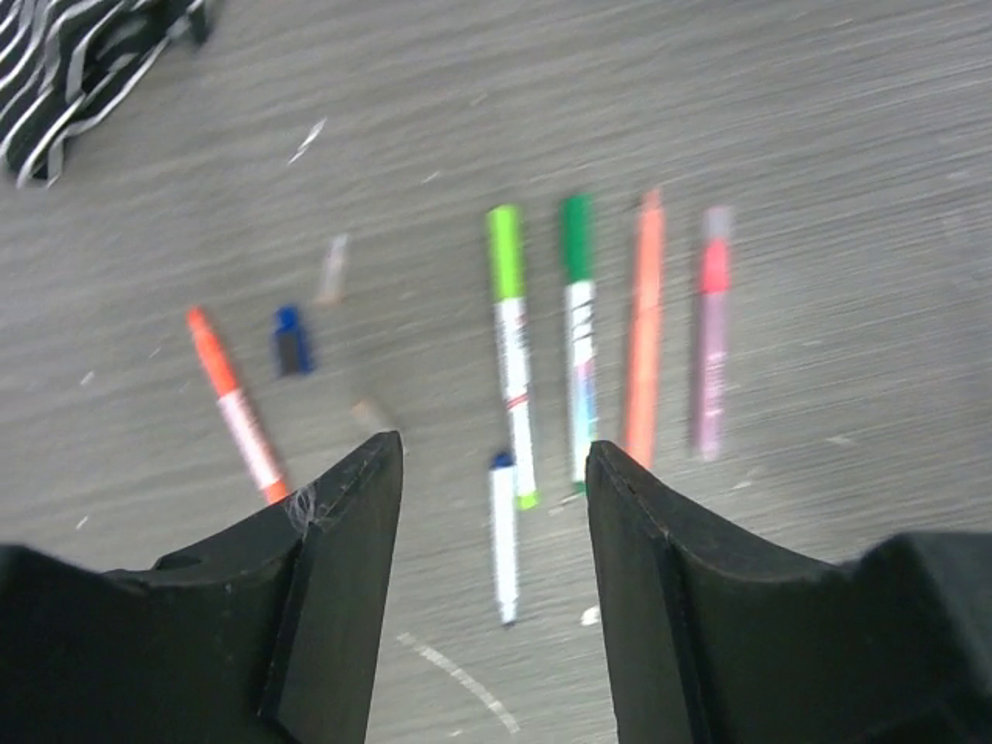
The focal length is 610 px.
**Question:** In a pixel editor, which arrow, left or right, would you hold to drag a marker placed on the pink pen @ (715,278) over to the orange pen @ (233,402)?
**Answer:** left

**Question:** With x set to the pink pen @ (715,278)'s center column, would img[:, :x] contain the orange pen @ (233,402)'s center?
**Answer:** yes

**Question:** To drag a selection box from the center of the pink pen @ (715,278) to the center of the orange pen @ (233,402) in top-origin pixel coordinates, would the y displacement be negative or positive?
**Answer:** positive

